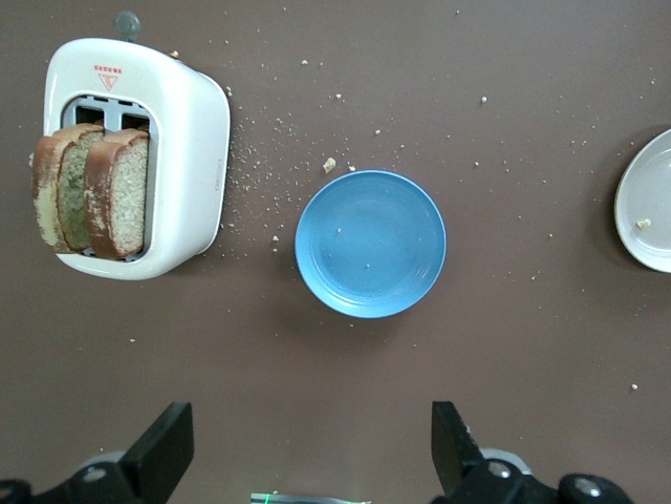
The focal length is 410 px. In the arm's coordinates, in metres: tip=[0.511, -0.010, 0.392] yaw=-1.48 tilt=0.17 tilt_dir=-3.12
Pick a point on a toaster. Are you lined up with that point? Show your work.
Toaster: at (120, 84)
Spot straight below the gripper: (333, 227)
Gap right in the image ~ -0.181 m
Gap up in the image ~ 0.162 m
Image right, in the arm's axes = (cos(yaw), sin(yaw)) = (cos(-1.48), sin(-1.48)) = (0.091, -0.996)
Image up, in the arm's axes = (-sin(yaw), cos(yaw)) = (0.996, 0.091)
Move = gap right * image right + gap up * image up = -0.181 * (0.091, -0.996) + 0.162 * (0.996, 0.091) = (0.145, 0.195) m
New position = tip + move = (0.511, -0.010) + (0.145, 0.195) = (0.656, 0.185) m
Distance to move = sqrt(0.145**2 + 0.195**2) = 0.243 m
Lined up (within 0.02 m)? 0.243 >= 0.02, so no
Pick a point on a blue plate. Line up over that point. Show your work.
Blue plate: at (371, 238)
Spot straight below the gripper: (333, 227)
Gap right in the image ~ 0.051 m
Gap up in the image ~ -0.017 m
Image right, in the arm's axes = (cos(yaw), sin(yaw)) = (cos(-1.48), sin(-1.48)) = (0.091, -0.996)
Image up, in the arm's axes = (-sin(yaw), cos(yaw)) = (0.996, 0.091)
Move = gap right * image right + gap up * image up = 0.051 * (0.091, -0.996) + (-0.017) * (0.996, 0.091) = (-0.012, -0.052) m
New position = tip + move = (0.511, -0.010) + (-0.012, -0.052) = (0.499, -0.062) m
Distance to move = sqrt((-0.012)**2 + (-0.052)**2) = 0.053 m
Lined up before the move (within 0.02 m)? 0.053 >= 0.02, so no
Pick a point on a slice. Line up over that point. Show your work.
Slice: at (115, 179)
Spot straight below the gripper: (333, 227)
Gap right in the image ~ -0.164 m
Gap up in the image ~ 0.083 m
Image right, in the arm's axes = (cos(yaw), sin(yaw)) = (cos(-1.48), sin(-1.48)) = (0.091, -0.996)
Image up, in the arm's axes = (-sin(yaw), cos(yaw)) = (0.996, 0.091)
Move = gap right * image right + gap up * image up = -0.164 * (0.091, -0.996) + 0.083 * (0.996, 0.091) = (0.068, 0.171) m
New position = tip + move = (0.511, -0.010) + (0.068, 0.171) = (0.579, 0.161) m
Distance to move = sqrt(0.068**2 + 0.171**2) = 0.184 m
Lined up before the move (within 0.02 m)? 0.184 >= 0.02, so no
